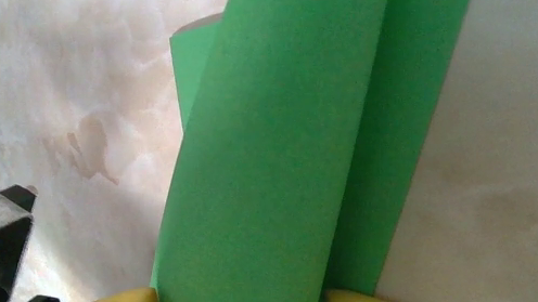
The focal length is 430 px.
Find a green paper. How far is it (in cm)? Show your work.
Pixel: (253, 208)
Opposite edges: (185, 129), (348, 167)
Size in pixels = √((348 − 185)² + (167 − 129)²) = 167 px
True size ≈ 3.0 cm
Distance = focal length × true size ÷ size in pixels = 430 × 3.0 ÷ 167 = 7.7 cm
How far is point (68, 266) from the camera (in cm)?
23.0
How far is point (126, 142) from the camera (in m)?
0.151
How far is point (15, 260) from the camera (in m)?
0.132
